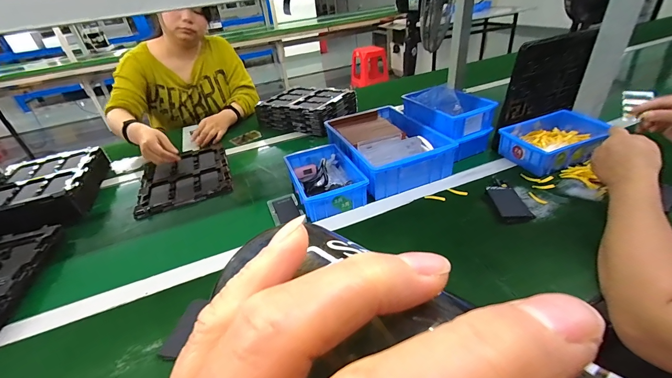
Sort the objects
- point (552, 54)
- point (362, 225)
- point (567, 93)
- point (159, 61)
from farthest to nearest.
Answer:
point (159, 61) → point (567, 93) → point (552, 54) → point (362, 225)

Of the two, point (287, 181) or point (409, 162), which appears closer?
point (409, 162)

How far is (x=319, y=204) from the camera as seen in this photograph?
1.949 ft

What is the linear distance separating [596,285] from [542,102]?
55.3cm

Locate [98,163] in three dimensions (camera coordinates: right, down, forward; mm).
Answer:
(-654, -70, 846)

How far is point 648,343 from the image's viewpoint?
358 millimetres

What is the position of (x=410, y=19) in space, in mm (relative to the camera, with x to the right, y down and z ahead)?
(386, -879, 1593)

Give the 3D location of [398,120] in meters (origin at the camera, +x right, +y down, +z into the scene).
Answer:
(0.176, -0.192, 0.868)

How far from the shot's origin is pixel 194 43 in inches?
42.95

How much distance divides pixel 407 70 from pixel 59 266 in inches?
70.14

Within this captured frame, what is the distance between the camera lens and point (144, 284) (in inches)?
20.29

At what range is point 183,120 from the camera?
1.15m

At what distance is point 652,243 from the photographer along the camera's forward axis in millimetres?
424

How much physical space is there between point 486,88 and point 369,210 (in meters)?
1.00

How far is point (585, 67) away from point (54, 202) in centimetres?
126.9

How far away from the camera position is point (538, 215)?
579 millimetres

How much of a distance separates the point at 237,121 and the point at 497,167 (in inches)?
33.07

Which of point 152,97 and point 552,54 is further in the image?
point 152,97

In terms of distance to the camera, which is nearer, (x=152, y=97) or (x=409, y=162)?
(x=409, y=162)

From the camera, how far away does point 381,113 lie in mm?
909

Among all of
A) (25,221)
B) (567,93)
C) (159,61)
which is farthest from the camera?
(159,61)

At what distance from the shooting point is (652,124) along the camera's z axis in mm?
624

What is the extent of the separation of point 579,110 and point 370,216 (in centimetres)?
75.5
